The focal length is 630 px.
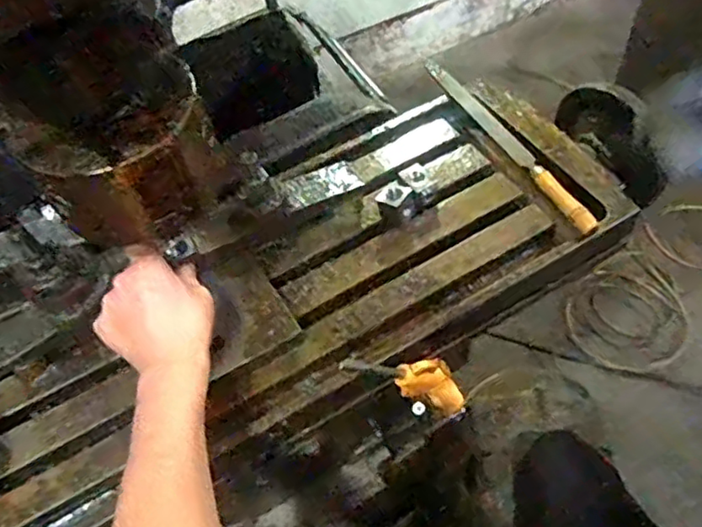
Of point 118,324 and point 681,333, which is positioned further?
point 681,333

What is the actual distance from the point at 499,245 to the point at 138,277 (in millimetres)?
310

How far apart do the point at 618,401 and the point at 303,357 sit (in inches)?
42.71

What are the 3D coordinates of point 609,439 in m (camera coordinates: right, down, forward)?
(0.556, 0.379, 1.346)

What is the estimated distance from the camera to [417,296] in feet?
1.820

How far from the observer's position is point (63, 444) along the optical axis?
507 mm

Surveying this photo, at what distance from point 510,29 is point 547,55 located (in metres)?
0.229

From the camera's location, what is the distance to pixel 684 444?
4.359ft

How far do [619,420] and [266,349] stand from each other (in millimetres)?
1097

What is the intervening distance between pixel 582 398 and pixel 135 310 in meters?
1.162

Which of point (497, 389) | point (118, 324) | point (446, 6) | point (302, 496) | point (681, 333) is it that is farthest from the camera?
point (446, 6)

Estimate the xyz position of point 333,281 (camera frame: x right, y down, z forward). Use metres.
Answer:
(-0.016, 0.016, 0.567)

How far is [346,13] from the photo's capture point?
189.3 cm

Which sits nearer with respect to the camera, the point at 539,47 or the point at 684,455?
the point at 684,455

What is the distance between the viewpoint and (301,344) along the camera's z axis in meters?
0.538

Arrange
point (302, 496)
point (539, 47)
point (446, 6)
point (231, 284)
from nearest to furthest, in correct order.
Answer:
point (231, 284) < point (302, 496) < point (446, 6) < point (539, 47)

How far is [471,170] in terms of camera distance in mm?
622

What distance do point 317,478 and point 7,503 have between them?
281mm

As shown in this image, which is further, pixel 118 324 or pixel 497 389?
pixel 497 389

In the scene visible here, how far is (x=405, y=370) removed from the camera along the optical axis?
0.513 m

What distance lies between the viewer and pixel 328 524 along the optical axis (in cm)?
62.9

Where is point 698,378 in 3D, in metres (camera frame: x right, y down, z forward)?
(0.772, 0.255, 1.394)

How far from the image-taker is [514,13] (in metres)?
2.165
